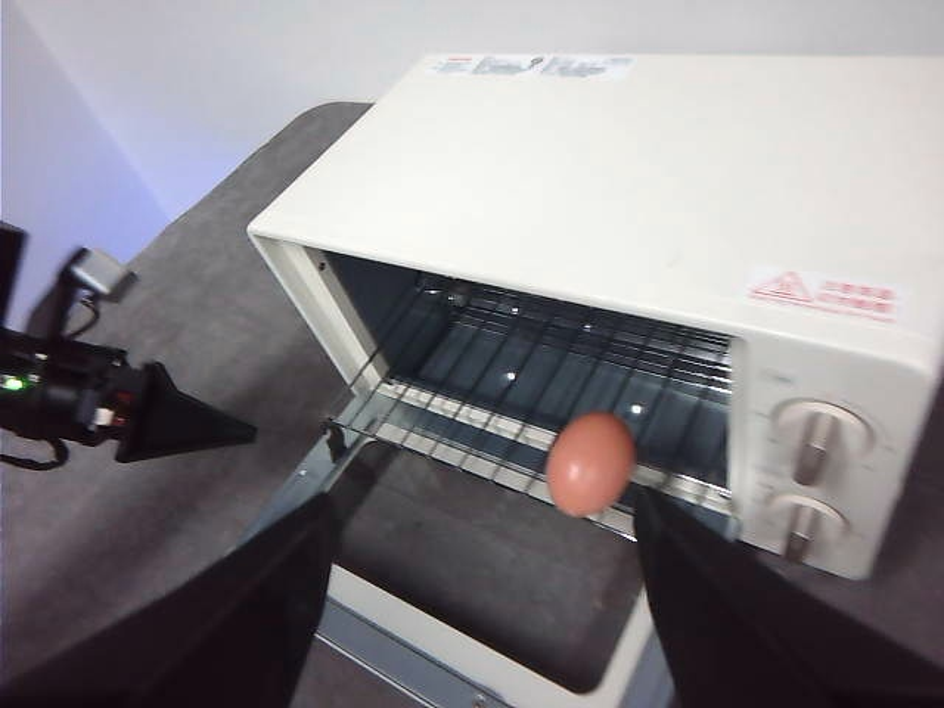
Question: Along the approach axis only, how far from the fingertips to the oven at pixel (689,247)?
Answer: 18 centimeters.

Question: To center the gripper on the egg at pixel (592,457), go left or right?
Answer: Right.

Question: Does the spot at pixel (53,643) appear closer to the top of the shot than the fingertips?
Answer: No.

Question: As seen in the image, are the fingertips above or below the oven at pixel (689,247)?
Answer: Below.

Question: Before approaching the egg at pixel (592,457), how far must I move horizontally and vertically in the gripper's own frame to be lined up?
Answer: Right 6 centimeters, then down 11 centimeters.

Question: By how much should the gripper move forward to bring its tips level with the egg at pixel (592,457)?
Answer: 21 centimeters.

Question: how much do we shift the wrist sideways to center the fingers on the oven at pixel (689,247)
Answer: Right 9 centimeters.

